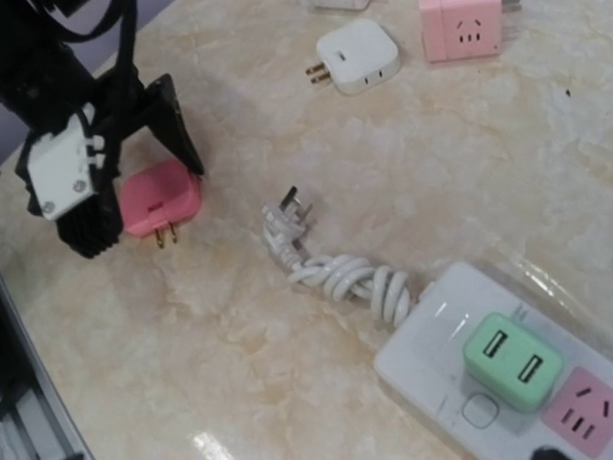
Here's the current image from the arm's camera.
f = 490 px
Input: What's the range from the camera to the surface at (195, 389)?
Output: 31.0 centimetres.
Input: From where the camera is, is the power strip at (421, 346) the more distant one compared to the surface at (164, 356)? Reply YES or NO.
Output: NO.
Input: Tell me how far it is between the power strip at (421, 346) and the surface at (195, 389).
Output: 15.3 centimetres.
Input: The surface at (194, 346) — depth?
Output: 32.5 centimetres.
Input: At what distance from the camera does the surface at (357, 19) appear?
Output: 42.3 centimetres.
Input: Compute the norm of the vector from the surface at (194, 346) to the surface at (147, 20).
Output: 43.7 centimetres.
